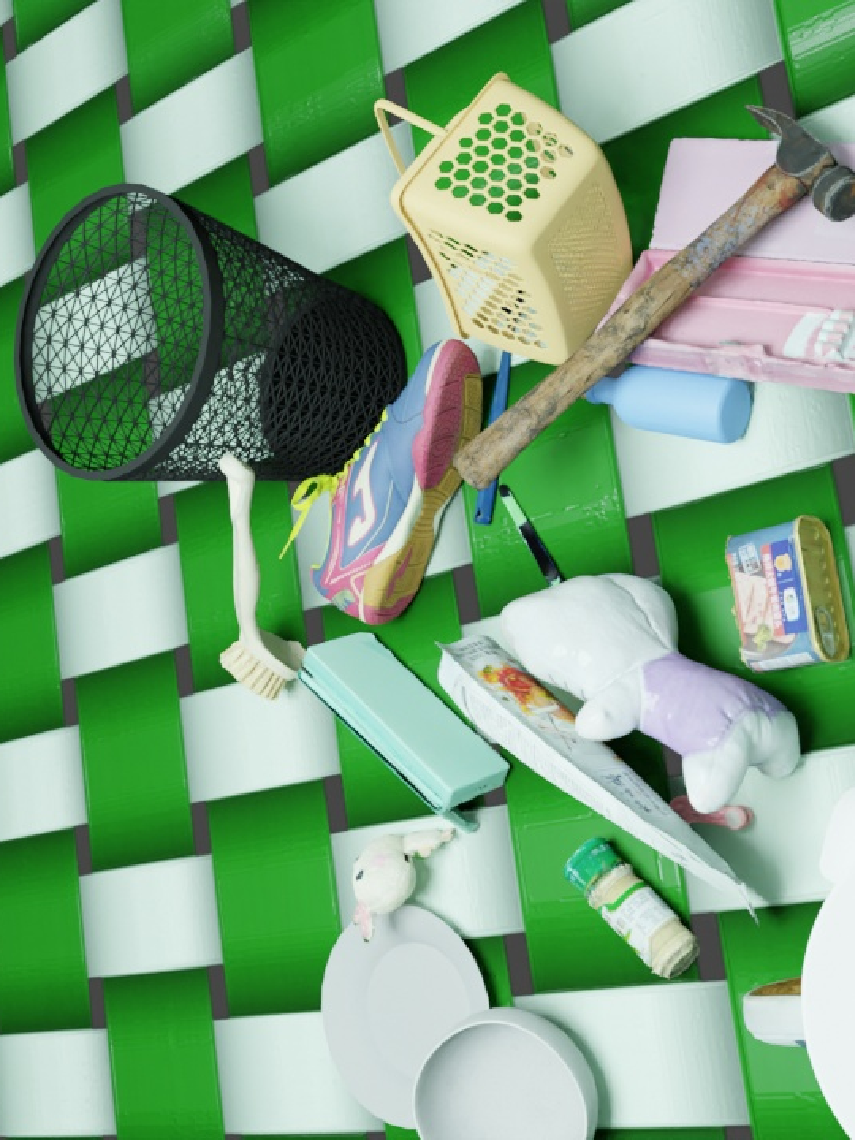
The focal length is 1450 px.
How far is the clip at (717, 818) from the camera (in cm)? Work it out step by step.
Edges: (669, 805), (754, 820)
True span across the view: about 6.0 cm
Span in the image = sqrt((754 - 669)^2 + (820 - 805)^2) = 86 px
Distance from the camera = focal length * true span / span in the image = 1450 * 6.0 / 86 = 101.2 cm
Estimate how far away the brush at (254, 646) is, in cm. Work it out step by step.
Edges: (254, 474), (254, 694)
True span across the view: about 17.5 cm
Span in the image = 694 - 474 = 220 px
Distance from the camera = focal length * true span / span in the image = 1450 * 17.5 / 220 = 115.3 cm
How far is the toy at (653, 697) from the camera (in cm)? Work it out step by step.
Edges: (519, 597), (731, 801)
True span across the view: about 19.9 cm
Span in the image = sqrt((731 - 519)^2 + (801 - 597)^2) = 294 px
Distance from the camera = focal length * true span / span in the image = 1450 * 19.9 / 294 = 98.1 cm
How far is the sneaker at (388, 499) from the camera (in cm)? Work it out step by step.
Edges: (453, 338), (346, 614)
True span across the view: about 23.2 cm
Span in the image = sqrt((453 - 346)^2 + (614 - 338)^2) = 296 px
Distance from the camera = focal length * true span / span in the image = 1450 * 23.2 / 296 = 113.6 cm
